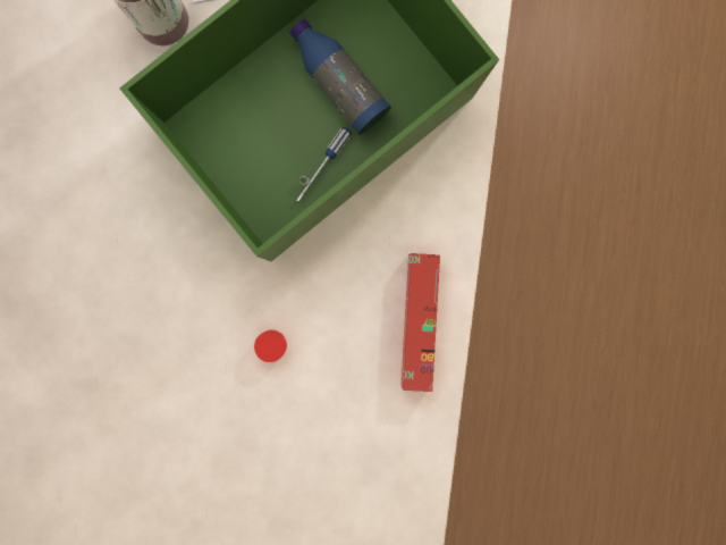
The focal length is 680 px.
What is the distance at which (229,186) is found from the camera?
0.978 m

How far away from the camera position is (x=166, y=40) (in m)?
0.964

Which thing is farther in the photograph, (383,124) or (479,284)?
(479,284)

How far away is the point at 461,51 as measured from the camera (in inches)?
35.06

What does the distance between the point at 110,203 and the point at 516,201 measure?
39.49 inches

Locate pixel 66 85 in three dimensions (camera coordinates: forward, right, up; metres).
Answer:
(0.977, -0.428, 0.269)

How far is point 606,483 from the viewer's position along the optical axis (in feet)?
5.390

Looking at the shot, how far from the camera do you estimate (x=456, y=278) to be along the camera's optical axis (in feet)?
3.244

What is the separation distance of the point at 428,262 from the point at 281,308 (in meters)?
0.221

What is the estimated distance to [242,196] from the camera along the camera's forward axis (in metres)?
0.978

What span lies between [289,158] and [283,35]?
7.05 inches

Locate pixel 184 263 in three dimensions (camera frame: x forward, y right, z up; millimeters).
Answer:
(977, -258, 12)

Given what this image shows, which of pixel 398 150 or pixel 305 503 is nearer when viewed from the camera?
pixel 398 150

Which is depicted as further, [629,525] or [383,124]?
[629,525]

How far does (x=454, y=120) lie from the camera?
99.3cm

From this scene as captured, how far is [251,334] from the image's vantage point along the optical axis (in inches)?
38.49

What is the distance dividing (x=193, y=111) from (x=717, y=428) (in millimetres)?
1438
